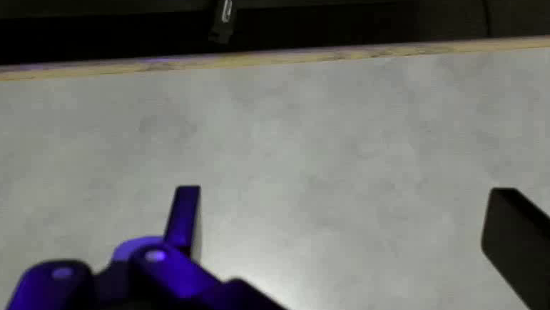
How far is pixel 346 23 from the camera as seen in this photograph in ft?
1.641

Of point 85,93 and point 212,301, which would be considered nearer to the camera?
point 212,301

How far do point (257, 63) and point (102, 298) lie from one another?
0.348 metres

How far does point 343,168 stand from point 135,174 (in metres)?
0.180

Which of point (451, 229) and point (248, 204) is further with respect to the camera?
point (451, 229)

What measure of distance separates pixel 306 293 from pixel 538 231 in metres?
0.349

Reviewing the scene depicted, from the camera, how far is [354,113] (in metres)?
0.466

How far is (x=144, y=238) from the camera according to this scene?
416 millimetres

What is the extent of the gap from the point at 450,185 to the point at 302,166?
0.479 feet

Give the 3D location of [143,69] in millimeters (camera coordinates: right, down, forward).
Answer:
(-107, -69, 416)

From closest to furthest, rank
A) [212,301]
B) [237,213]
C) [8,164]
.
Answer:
1. [212,301]
2. [8,164]
3. [237,213]

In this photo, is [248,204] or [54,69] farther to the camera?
[248,204]

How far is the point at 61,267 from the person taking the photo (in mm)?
106

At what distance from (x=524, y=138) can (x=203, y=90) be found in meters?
0.313

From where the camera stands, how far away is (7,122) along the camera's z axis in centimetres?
39.2

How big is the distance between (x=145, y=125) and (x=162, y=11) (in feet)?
0.336

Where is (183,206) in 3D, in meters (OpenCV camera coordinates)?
(-0.025, 0.014, 0.139)

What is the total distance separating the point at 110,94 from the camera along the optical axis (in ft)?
1.347

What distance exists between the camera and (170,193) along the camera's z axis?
0.428m

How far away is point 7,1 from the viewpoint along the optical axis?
410 millimetres

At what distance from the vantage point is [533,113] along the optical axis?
0.516 meters

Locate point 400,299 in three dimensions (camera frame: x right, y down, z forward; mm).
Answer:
(115, 134, 493)

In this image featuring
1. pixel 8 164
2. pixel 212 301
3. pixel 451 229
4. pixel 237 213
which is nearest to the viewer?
pixel 212 301
